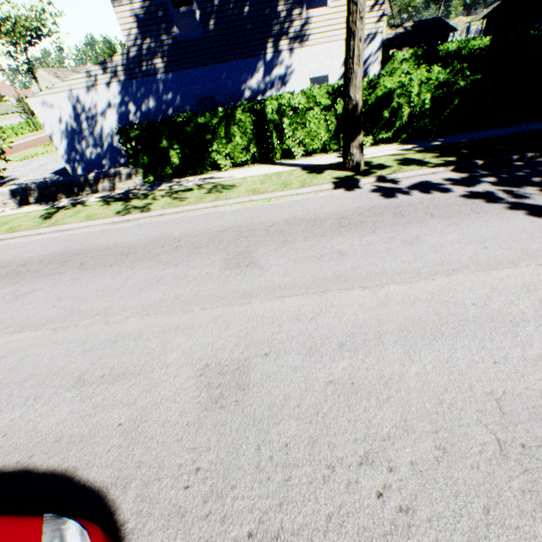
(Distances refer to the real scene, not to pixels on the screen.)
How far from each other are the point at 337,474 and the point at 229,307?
2.68 meters

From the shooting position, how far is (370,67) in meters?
11.5

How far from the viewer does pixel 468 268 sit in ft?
14.4

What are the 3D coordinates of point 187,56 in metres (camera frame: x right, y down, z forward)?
(-3.41, -8.78, 11.08)

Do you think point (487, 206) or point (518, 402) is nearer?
point (518, 402)

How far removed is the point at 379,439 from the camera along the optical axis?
2660mm

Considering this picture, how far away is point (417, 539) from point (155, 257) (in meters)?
6.07

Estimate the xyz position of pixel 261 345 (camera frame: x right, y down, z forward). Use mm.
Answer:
(-136, 1032, 3773)

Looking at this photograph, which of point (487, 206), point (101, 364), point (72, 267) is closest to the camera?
point (101, 364)

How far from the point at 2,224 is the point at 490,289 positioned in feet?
44.9

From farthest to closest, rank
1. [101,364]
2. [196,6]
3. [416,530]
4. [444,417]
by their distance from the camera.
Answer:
[196,6], [101,364], [444,417], [416,530]

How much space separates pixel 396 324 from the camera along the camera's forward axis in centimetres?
371

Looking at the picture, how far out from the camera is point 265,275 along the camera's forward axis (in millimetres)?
5027

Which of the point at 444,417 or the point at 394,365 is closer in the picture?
the point at 444,417

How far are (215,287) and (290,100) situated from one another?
25.8ft

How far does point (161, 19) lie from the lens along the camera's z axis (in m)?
10.4

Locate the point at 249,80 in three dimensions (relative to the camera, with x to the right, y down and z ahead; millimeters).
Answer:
(-926, -8186, 11617)

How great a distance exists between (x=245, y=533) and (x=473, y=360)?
2.96 m

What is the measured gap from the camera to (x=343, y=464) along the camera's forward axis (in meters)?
2.54

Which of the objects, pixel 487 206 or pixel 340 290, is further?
pixel 487 206

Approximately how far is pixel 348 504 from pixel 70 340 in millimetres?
4516

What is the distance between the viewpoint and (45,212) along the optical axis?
9.79 m

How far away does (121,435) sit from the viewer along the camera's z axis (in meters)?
3.05
